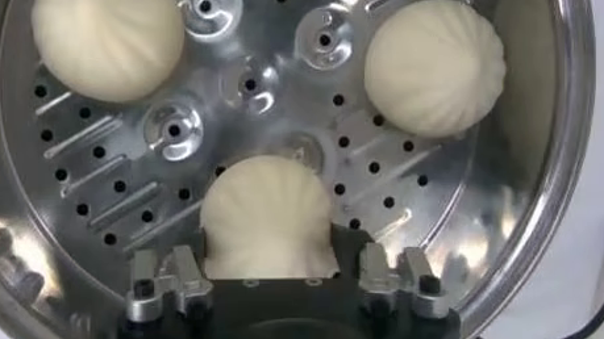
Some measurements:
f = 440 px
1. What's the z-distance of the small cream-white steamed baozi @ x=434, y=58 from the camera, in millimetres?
From where the picture was taken, the small cream-white steamed baozi @ x=434, y=58 is about 209 mm away.
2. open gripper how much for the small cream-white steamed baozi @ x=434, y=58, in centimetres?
The real width of the small cream-white steamed baozi @ x=434, y=58 is roughly 7.0 cm.
